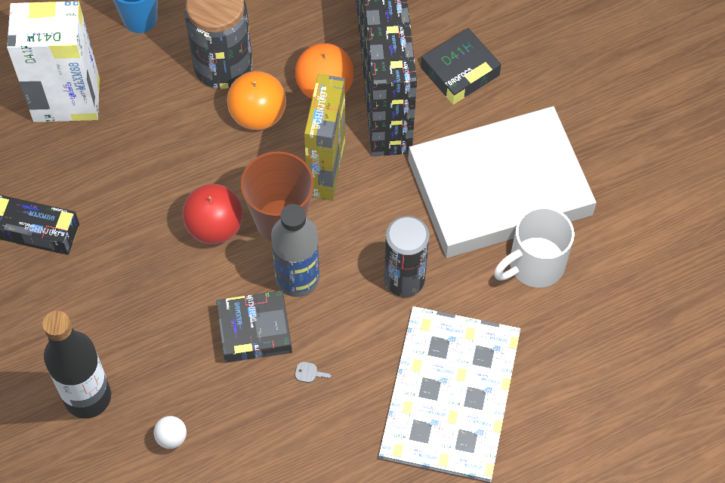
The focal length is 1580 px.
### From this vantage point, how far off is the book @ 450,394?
1.96m.

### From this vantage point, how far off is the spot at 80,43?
2.01m.

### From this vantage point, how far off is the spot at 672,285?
2.04m.

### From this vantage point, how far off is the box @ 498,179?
2.06m.

